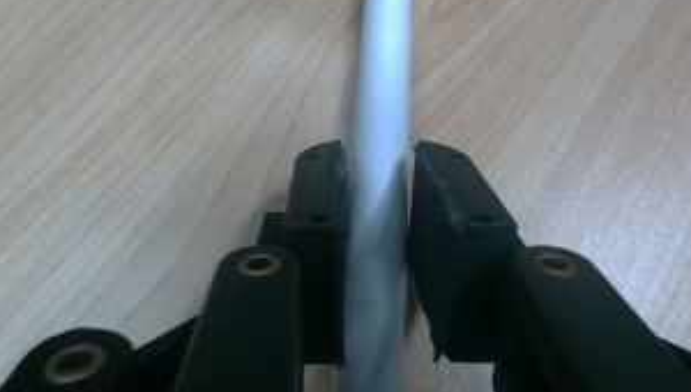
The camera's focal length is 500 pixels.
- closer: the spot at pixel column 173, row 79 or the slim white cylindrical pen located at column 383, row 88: the slim white cylindrical pen located at column 383, row 88
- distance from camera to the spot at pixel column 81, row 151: 116mm
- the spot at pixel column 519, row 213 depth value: 116mm
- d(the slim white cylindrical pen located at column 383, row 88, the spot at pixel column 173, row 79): 57mm
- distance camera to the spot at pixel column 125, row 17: 131mm
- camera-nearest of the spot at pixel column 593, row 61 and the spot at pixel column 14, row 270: the spot at pixel column 14, row 270
